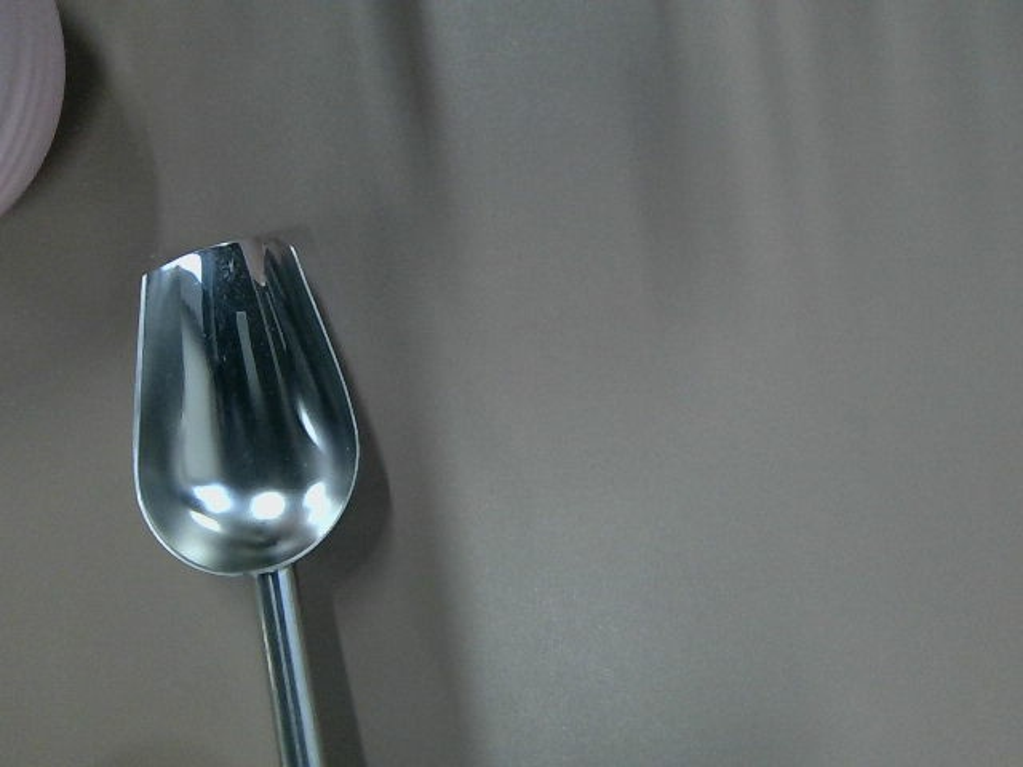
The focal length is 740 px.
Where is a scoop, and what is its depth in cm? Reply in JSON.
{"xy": [246, 438], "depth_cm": 32.0}
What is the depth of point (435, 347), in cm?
34.2
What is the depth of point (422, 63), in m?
0.334
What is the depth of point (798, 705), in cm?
34.6
